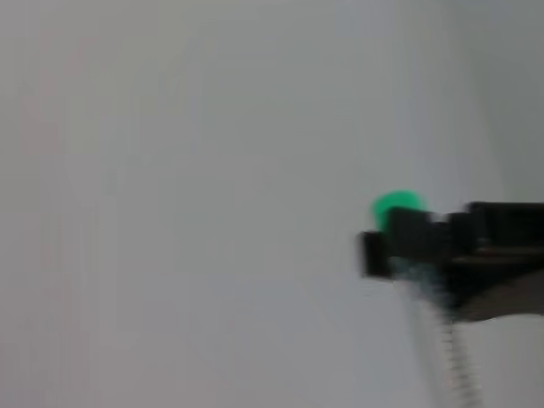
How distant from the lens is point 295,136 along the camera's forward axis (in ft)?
1.64

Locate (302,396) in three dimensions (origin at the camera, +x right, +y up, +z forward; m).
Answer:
(0.023, -0.143, 0.417)

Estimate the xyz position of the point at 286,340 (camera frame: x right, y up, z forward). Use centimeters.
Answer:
(1.1, -10.4, 42.8)

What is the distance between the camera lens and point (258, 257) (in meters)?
0.45

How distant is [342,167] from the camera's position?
518 mm

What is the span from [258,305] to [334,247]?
9.5 centimetres

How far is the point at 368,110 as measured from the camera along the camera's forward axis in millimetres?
559

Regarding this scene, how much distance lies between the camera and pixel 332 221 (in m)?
0.49

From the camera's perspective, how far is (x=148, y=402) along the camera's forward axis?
1.203 feet

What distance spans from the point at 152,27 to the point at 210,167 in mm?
125

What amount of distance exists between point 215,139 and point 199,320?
0.483 ft

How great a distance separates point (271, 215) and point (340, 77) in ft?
0.57

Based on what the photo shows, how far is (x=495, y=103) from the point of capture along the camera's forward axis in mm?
643

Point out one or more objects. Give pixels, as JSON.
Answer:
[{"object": "tube", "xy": [453, 349]}]

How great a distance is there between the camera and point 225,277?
1.393 ft

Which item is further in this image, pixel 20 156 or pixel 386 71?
pixel 386 71

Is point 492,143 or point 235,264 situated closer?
point 235,264
